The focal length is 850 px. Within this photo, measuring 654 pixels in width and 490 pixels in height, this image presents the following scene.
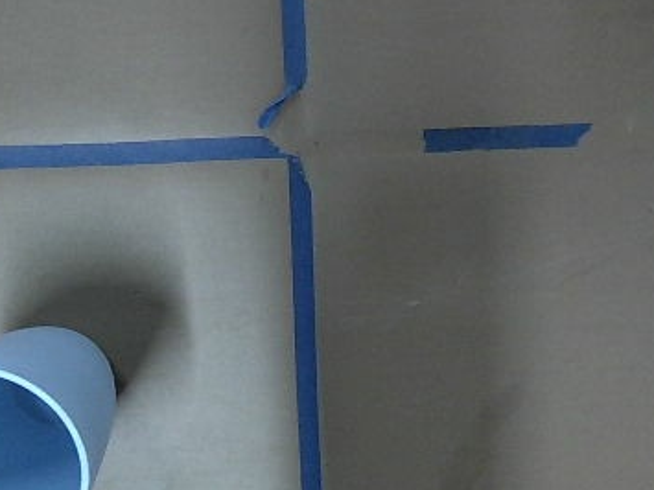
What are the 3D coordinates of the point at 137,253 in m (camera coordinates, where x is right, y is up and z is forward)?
(-0.088, -0.004, 0.393)

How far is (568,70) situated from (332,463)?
212 millimetres

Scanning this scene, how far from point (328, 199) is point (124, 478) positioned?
0.560 feet

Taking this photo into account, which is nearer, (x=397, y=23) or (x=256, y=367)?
(x=397, y=23)

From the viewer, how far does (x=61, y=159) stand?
1.262 feet

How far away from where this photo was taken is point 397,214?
0.39 meters

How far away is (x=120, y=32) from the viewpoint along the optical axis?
37.6cm

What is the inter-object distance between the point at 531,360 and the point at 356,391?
0.278 feet

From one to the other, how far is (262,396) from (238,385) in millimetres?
13

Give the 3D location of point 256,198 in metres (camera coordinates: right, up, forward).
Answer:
(-0.032, 0.021, 0.390)

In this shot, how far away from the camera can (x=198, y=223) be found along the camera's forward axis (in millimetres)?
391

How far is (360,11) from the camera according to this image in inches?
14.87

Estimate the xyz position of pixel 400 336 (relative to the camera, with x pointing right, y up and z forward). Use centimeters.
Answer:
(3.5, -4.3, 40.3)

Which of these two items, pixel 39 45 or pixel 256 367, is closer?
pixel 39 45

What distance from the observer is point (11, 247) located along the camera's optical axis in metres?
0.39

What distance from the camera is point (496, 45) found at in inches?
15.02

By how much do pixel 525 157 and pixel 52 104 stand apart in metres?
0.21

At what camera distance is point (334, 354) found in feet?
1.32

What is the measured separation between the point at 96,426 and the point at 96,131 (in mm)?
133

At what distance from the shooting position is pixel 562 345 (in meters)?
0.41

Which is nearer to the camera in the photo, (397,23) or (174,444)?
(397,23)
